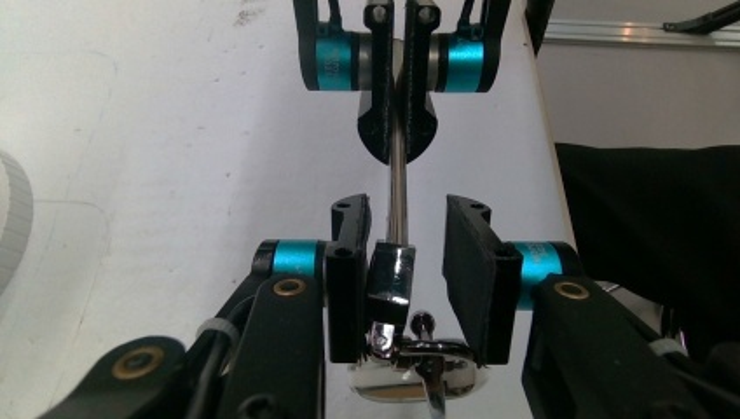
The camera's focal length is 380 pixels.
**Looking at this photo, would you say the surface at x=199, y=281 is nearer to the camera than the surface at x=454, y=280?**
no

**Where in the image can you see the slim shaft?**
x=397, y=178

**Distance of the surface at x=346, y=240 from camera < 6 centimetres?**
no

